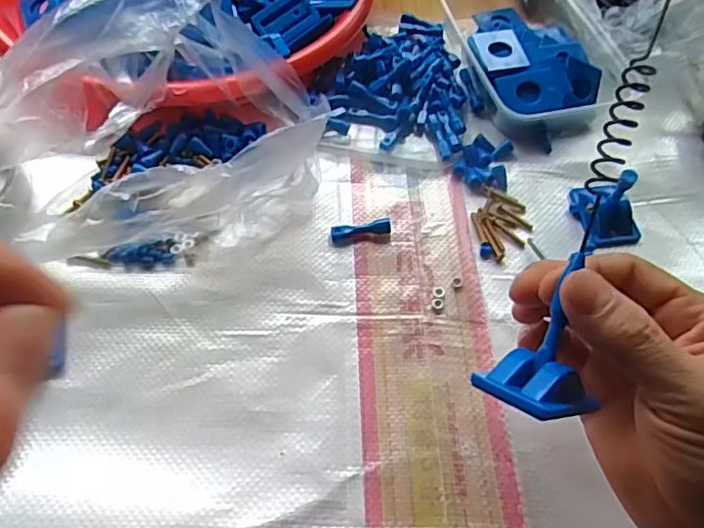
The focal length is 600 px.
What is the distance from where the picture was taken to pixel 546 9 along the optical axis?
495 mm

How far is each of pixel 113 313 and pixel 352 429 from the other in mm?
146

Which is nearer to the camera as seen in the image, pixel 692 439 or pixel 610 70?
pixel 692 439

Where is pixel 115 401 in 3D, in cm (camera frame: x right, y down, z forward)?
(-11.8, 6.8, 30.6)

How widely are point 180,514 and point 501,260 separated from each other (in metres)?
0.225

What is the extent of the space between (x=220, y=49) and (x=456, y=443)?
0.884 feet

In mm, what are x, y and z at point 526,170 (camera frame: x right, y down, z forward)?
(122, -65, 411)

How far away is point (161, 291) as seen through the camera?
13.57 inches

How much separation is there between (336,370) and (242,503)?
0.261ft

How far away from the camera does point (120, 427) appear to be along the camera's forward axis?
0.298 metres

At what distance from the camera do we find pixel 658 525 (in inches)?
9.49

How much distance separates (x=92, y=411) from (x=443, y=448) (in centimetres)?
17.4

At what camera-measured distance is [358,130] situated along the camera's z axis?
1.362ft

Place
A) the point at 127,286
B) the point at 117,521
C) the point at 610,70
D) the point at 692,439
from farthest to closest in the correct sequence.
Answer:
the point at 610,70 > the point at 127,286 > the point at 117,521 > the point at 692,439

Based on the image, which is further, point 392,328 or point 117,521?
point 392,328

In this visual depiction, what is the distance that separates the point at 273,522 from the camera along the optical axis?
278 mm

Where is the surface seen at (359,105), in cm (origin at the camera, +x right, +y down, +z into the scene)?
(0.6, -11.4, 42.4)

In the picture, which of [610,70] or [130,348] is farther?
[610,70]

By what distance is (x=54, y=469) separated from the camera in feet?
0.923

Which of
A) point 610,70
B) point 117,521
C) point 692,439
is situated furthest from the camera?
point 610,70

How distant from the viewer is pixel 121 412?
303mm

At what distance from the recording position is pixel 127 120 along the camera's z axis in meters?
0.345

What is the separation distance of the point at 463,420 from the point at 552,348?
94 millimetres
